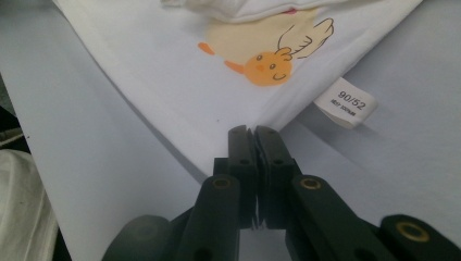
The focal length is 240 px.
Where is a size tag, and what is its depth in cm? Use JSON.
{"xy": [345, 102], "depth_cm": 10.4}
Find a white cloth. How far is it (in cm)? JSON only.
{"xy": [27, 220], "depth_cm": 21.0}
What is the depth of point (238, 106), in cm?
13.6
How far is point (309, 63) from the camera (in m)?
0.132
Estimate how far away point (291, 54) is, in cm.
15.2
